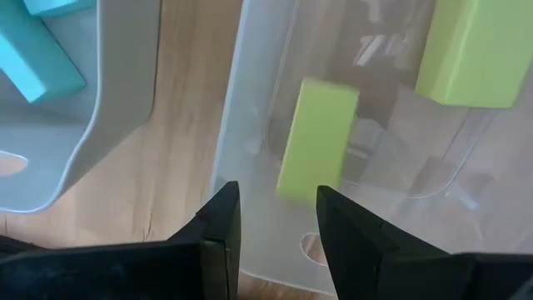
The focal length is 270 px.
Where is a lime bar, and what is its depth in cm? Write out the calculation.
Pixel: (316, 139)
Edges: (304, 200), (332, 83)
Apparent size = sqrt((332 - 304)**2 + (200 - 83)**2) = 120 px
True size ~ 5.7 cm
Depth = focal length * true size / apparent size = 270 * 5.7 / 120 = 12.8 cm
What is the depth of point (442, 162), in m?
0.165
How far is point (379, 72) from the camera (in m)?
0.148
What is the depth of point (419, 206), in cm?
17.8
